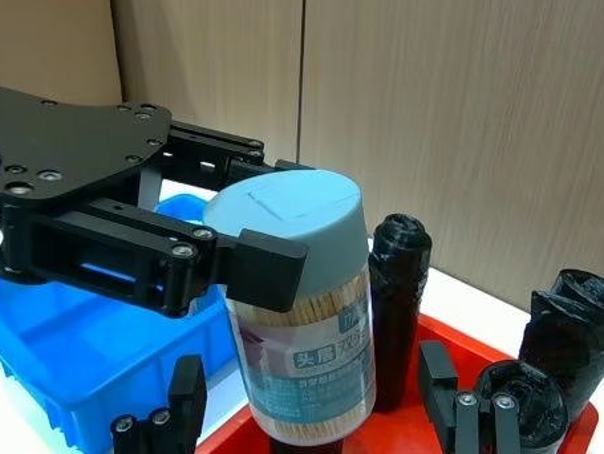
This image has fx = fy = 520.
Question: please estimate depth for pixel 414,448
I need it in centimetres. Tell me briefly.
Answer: Somewhere near 39.3 cm.

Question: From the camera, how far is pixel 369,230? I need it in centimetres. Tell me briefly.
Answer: Approximately 63.6 cm.

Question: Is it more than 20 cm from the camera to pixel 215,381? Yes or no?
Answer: yes

